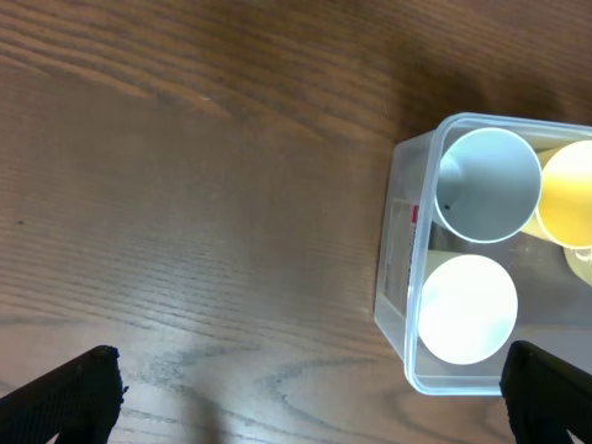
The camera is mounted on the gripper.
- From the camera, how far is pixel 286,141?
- 327 mm
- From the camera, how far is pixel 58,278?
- 312 mm
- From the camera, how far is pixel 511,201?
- 288 mm
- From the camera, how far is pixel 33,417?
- 68 mm
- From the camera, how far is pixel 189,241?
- 324 mm
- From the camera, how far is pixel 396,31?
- 330 mm
